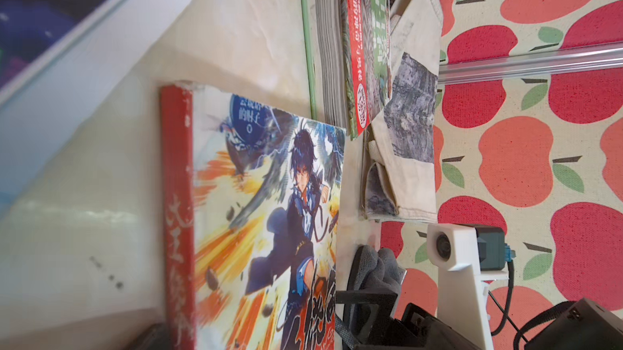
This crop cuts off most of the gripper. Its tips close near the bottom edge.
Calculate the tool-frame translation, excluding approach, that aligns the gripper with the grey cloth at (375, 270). right by 11.2 centimetres, then down by 19.1 centimetres
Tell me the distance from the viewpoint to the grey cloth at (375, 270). ~38.6 centimetres
